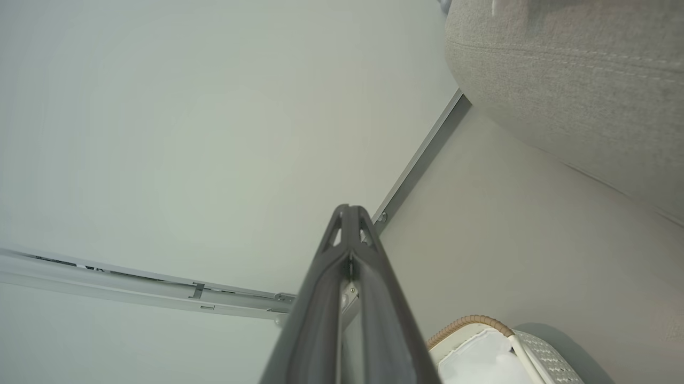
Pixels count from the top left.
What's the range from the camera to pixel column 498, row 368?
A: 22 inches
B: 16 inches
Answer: B
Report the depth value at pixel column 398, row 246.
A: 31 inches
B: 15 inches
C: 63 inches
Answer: A
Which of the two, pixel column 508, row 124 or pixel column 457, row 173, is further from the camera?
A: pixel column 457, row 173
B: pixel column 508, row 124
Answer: A
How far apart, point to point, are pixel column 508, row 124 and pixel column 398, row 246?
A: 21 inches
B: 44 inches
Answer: A
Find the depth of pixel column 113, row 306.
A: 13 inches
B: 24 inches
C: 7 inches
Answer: B
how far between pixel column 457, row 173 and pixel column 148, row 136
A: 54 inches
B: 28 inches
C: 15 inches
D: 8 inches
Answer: B
